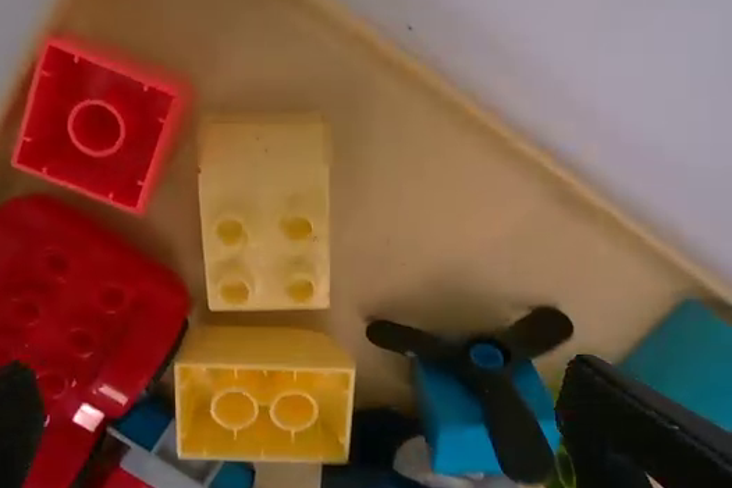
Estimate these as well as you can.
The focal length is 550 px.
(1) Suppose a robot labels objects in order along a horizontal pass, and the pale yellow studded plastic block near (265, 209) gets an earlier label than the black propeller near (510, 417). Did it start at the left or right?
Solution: left
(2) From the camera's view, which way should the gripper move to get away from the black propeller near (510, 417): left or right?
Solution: left
